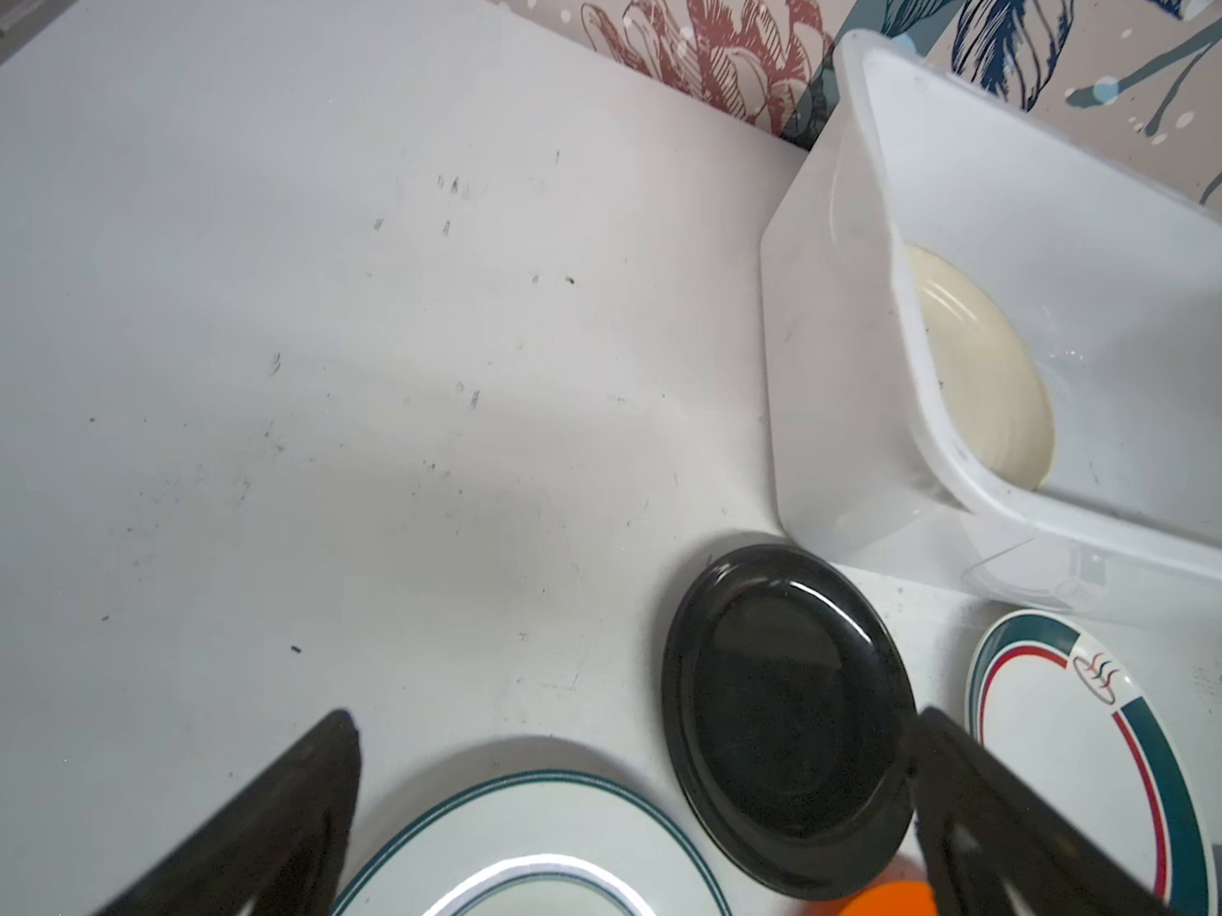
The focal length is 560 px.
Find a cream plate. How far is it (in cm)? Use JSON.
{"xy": [1064, 721], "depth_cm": 35.2}
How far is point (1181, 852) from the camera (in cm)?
33.1
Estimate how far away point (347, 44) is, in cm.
39.9
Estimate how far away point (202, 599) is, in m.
0.228
